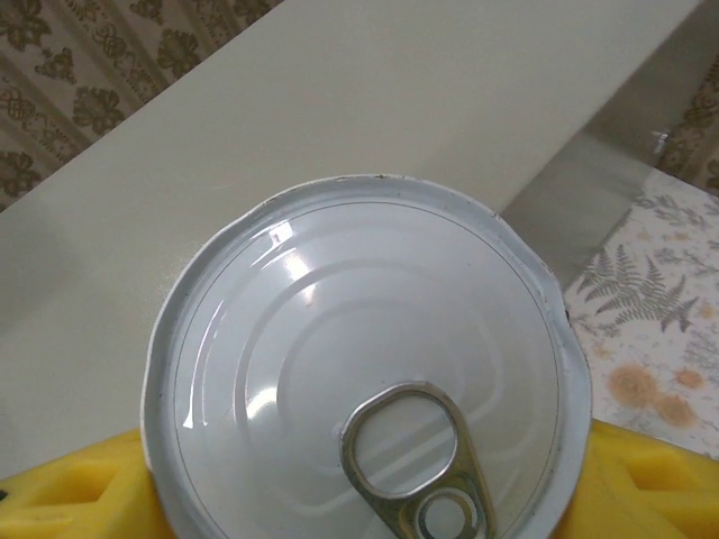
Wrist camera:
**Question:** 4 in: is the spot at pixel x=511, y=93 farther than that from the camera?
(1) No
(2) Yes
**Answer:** 2

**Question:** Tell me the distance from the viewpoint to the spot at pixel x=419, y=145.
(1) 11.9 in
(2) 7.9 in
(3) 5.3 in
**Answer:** 2

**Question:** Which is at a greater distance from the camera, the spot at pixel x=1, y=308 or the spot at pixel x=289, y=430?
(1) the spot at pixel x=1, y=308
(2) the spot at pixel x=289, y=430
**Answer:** 1

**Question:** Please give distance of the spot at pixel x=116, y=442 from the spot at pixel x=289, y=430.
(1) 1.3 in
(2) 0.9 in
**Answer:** 1

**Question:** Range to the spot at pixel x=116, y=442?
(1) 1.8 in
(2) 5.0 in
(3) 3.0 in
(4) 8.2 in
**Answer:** 3

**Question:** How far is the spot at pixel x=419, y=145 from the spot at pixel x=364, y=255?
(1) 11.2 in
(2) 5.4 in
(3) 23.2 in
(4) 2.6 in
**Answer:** 2

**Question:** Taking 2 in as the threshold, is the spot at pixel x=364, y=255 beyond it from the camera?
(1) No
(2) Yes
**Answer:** 2

